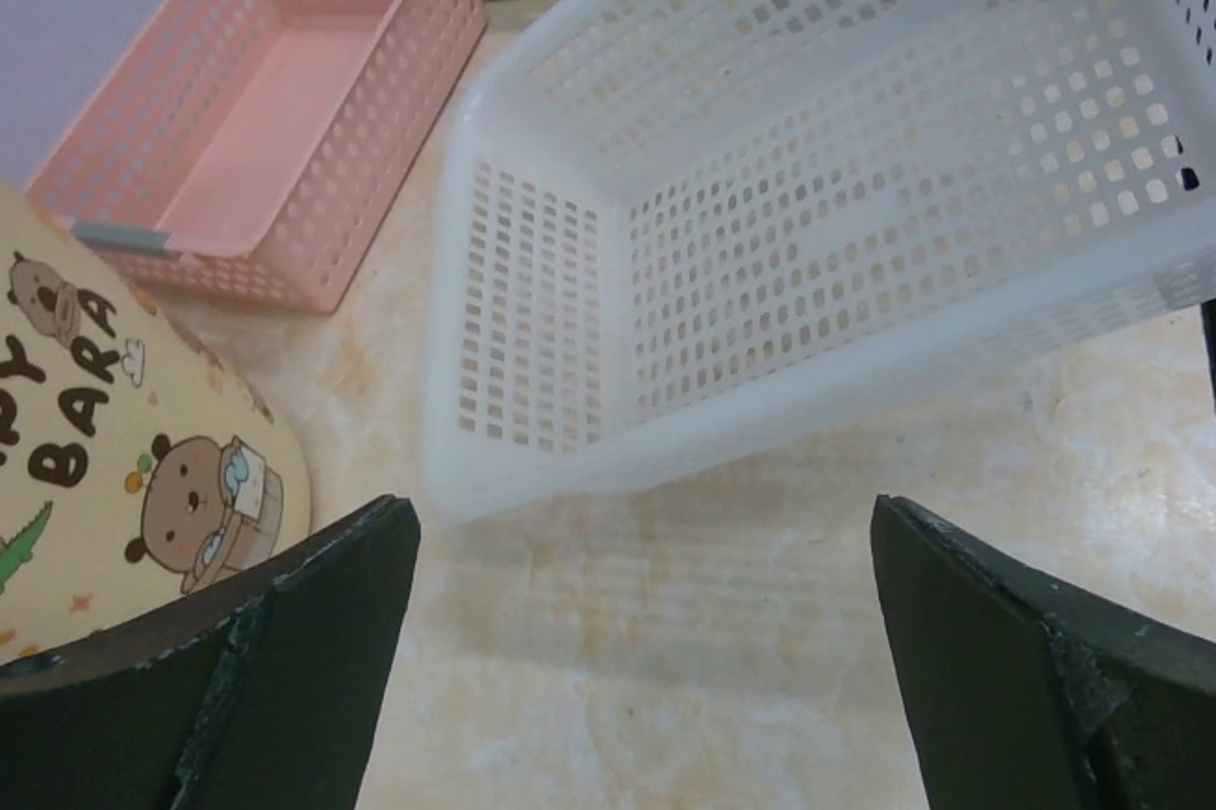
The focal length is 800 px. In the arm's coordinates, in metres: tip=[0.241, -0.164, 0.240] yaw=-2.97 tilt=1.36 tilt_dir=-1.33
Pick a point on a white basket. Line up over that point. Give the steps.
White basket: at (820, 184)
Going straight down, the gripper lands at: (792, 697)
Error right in the image ≈ 0.039 m
Error up in the image ≈ 0.236 m
Image right, in the arm's axes = (cos(yaw), sin(yaw)) = (cos(-2.97), sin(-2.97)) = (-0.985, -0.171)
Image up, in the arm's axes = (-sin(yaw), cos(yaw)) = (0.171, -0.985)
Move = error right × image right + error up × image up = 0.039 × (-0.985, -0.171) + 0.236 × (0.171, -0.985) = (0.002, -0.239) m
Target = tip + move = (0.241, -0.164) + (0.002, -0.239) = (0.243, -0.403) m
Length of the move = √(0.002² + (-0.239)²) = 0.239 m
Lined up before moving (within 0.02 m)? 0.239 ≥ 0.02, so no
